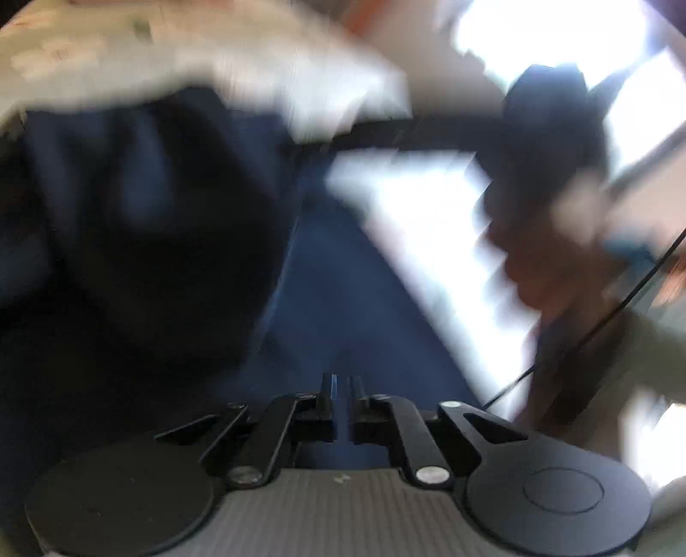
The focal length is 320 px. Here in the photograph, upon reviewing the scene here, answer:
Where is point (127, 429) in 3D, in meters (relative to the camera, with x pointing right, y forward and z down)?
(-0.142, 0.161, 0.088)

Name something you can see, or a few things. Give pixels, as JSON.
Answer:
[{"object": "navy garment", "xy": [343, 279]}, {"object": "bright window", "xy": [557, 34]}, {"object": "thin black cable", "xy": [600, 325]}]

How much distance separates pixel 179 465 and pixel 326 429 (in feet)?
0.157

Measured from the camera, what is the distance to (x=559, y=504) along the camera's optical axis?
0.141 ft

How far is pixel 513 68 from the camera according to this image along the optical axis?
1.265m

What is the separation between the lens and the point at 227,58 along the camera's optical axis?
473 mm

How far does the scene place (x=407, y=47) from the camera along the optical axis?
147.4 centimetres

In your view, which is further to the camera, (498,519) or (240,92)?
(240,92)

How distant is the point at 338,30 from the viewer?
1.497 meters

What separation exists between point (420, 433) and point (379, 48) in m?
2.197

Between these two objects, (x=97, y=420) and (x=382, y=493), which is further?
(x=97, y=420)

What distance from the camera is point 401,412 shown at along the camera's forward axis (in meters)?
0.087

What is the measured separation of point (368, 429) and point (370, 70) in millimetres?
1318

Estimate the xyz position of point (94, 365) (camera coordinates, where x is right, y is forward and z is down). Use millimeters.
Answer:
(-169, 163, 46)

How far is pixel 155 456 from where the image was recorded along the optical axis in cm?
5.9

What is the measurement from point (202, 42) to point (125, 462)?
2.488ft

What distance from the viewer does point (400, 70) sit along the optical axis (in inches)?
62.17

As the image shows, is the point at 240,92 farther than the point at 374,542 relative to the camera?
Yes
